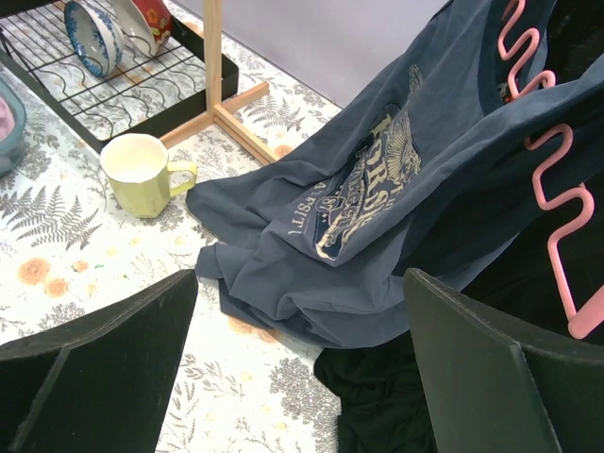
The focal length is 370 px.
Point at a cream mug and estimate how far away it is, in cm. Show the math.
Pixel: (135, 164)
Opposite edges: (118, 137), (170, 199)
Span in the image = sqrt((170 - 118)^2 + (199 - 137)^2) = 81 px
True span ≈ 10.7 cm
Distance = focal length * true span / span in the image = 370 * 10.7 / 81 = 48.9 cm
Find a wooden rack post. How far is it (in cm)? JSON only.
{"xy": [219, 112], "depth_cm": 65.1}
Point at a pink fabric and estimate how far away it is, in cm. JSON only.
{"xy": [7, 122], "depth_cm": 53.1}
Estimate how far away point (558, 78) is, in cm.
29.1
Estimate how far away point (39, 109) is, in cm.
62.3
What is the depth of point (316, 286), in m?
0.446
